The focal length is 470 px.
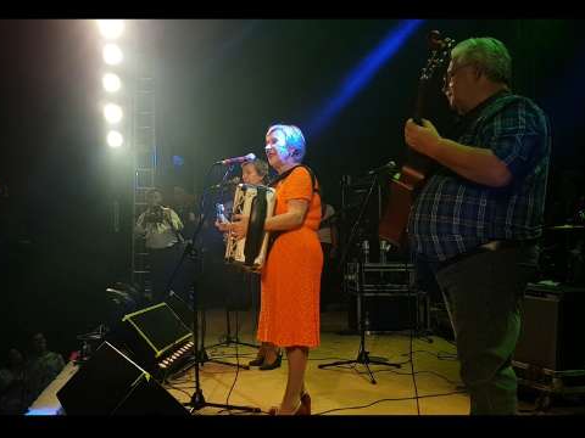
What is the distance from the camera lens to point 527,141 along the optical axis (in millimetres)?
1771

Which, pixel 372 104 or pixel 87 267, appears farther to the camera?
pixel 372 104

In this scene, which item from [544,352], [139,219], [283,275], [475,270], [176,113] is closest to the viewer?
[475,270]

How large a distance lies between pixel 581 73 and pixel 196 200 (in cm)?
639

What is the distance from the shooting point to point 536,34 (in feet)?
18.6

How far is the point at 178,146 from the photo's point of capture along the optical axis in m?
11.1

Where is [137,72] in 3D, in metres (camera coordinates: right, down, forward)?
(-2.30, -2.18, 6.86)

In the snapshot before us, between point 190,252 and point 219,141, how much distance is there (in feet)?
27.0

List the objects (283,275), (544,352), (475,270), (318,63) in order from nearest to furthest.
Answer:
(475,270)
(283,275)
(544,352)
(318,63)

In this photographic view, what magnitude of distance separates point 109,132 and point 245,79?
324 cm

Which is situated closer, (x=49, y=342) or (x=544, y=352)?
(x=544, y=352)

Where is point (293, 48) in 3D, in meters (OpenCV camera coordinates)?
(0.01, -2.88, 7.96)

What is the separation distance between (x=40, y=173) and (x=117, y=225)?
1.99 metres

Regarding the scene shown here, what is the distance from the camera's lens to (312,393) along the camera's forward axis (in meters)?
3.77

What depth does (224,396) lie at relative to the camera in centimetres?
365

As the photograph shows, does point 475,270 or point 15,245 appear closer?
point 475,270

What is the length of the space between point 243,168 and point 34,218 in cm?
554

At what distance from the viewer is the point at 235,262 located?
284cm

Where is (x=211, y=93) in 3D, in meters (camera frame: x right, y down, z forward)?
(-1.70, -2.64, 9.80)

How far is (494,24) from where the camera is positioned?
6577 mm

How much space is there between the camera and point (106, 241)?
749 cm

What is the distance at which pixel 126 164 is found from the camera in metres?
7.15

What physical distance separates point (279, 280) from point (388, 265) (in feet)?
13.2
